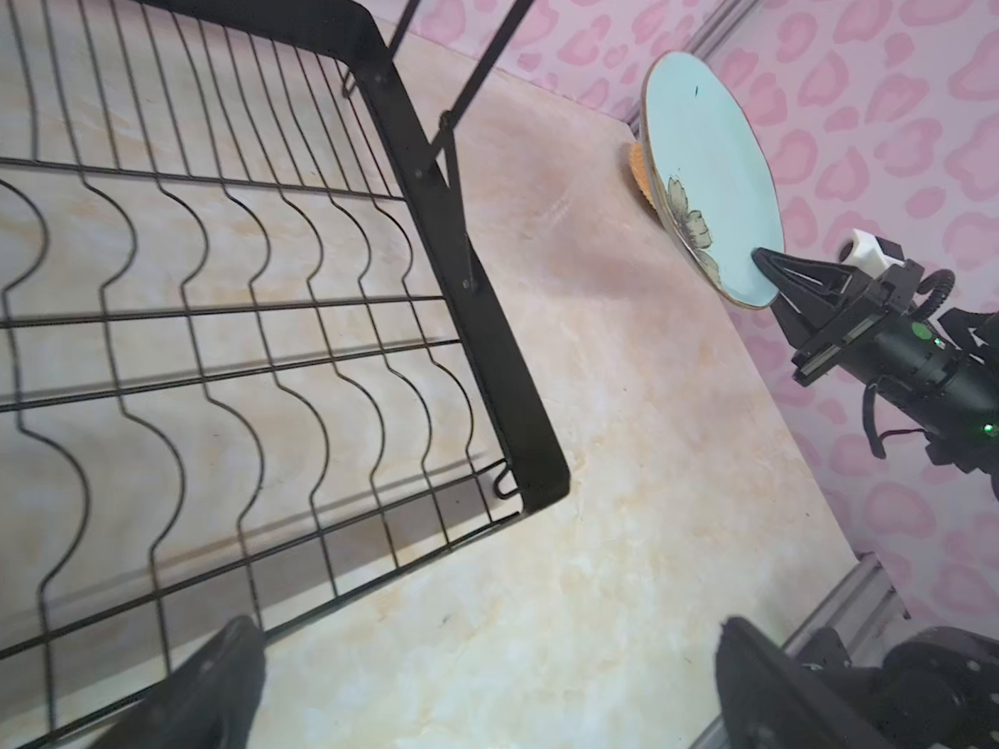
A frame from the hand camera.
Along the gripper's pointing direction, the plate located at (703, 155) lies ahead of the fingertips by 36.2 centimetres.
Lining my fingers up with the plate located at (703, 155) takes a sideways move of 18.6 centimetres right.
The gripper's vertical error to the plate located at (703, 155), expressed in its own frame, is 6.2 centimetres up.
